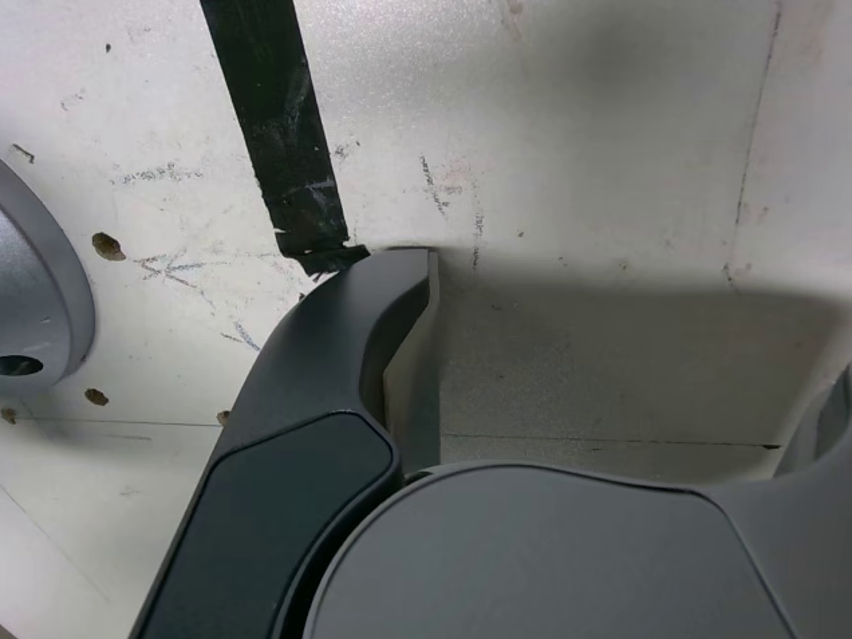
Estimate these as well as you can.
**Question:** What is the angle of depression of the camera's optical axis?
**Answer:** 53°

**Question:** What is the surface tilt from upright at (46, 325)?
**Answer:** 68°

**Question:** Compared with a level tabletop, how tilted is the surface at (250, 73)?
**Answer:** 1°

